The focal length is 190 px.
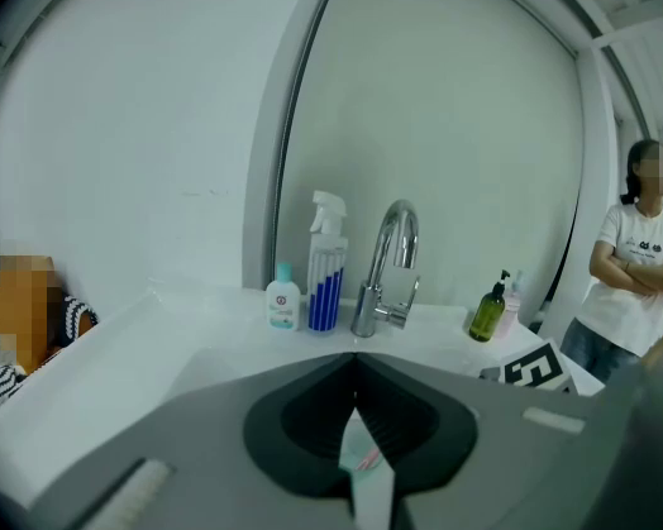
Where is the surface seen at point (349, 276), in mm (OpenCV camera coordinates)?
(55, 35, 580)

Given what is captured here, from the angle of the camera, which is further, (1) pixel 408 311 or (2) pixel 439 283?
(2) pixel 439 283

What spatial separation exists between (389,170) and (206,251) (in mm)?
509

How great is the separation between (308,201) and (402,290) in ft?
1.330

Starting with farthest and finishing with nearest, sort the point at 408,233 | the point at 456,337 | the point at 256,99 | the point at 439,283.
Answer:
the point at 439,283
the point at 456,337
the point at 256,99
the point at 408,233

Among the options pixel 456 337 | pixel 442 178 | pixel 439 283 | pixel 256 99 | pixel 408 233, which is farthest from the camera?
pixel 439 283

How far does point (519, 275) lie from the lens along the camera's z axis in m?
0.362

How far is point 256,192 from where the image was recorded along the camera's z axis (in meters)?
0.405

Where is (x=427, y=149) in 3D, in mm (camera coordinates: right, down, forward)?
(279, -351, 478)

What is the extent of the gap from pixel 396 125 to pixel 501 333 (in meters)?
0.663

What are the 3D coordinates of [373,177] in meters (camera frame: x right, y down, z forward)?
(0.116, -0.249, 0.503)

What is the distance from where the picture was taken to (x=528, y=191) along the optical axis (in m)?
0.501

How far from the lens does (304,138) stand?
1.550ft

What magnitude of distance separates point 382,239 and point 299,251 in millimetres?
307

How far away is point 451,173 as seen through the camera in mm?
496

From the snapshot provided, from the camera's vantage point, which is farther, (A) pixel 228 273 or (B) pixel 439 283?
(B) pixel 439 283

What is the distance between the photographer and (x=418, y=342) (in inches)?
14.24

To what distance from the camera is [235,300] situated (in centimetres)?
39.4

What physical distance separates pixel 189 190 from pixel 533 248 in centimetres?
119.0

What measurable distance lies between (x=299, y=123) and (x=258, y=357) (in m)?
0.571

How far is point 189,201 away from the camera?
36.0 centimetres

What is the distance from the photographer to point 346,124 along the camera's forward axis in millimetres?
462
